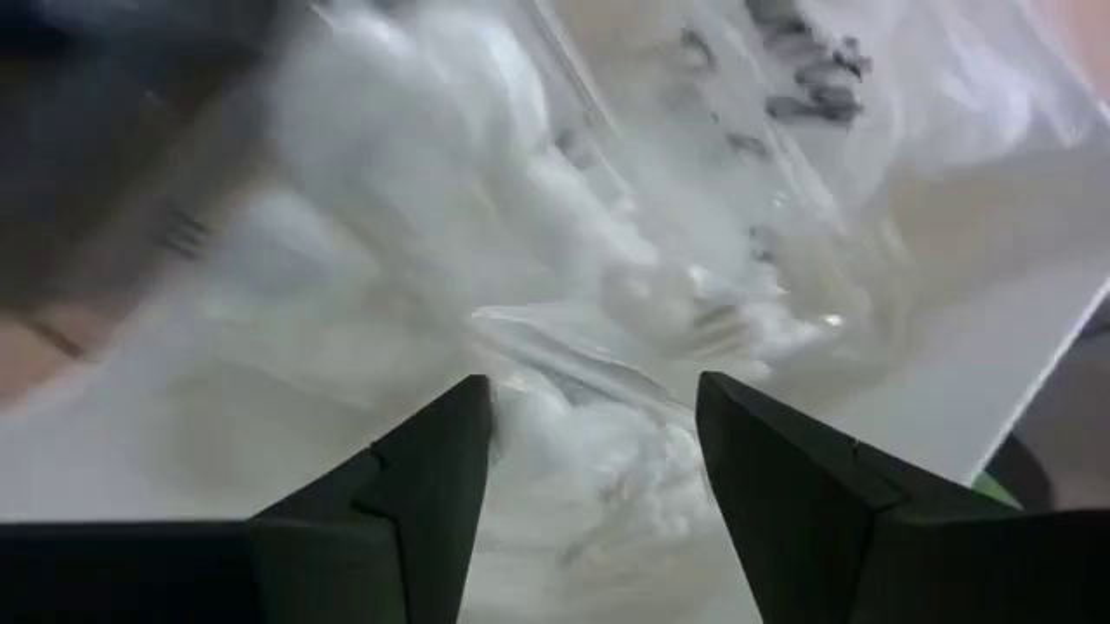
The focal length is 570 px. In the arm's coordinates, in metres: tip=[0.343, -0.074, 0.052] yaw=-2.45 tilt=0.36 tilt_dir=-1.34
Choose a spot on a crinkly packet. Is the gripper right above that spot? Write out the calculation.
Crinkly packet: pixel (597, 354)
Spot straight below the gripper: (582, 385)
Gap right in the picture ≈ 0.004 m
Gap up in the picture ≈ 0.007 m
Picture right, in the arm's axes = (cos(yaw), sin(yaw)) = (cos(-2.45), sin(-2.45)) = (-0.770, -0.638)
Picture up, in the arm's axes = (-sin(yaw), cos(yaw)) = (0.638, -0.770)
Move = gap right · picture right + gap up · picture up = 0.004 · (-0.770, -0.638) + 0.007 · (0.638, -0.770) = (0.001, -0.008) m
Goal = tip + move = (0.343, -0.074) + (0.001, -0.008) = (0.344, -0.082) m
Distance to move = √(0.001² + (-0.008)²) = 0.008 m
Lined up (within 0.02 m)? 0.008 < 0.02, so yes
